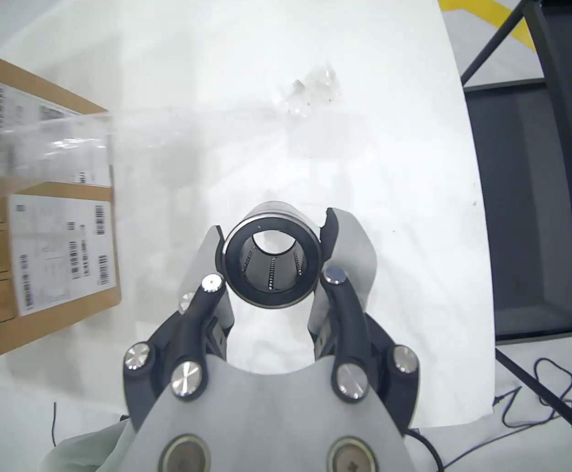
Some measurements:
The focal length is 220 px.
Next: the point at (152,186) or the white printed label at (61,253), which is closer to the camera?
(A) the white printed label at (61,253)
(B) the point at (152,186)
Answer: A
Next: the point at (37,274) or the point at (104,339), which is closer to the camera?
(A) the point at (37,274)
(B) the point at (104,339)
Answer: A
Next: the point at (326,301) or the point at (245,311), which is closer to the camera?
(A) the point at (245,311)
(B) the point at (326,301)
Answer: B
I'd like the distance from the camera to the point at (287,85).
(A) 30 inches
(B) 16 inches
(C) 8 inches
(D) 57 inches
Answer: C
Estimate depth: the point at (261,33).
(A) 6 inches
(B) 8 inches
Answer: B
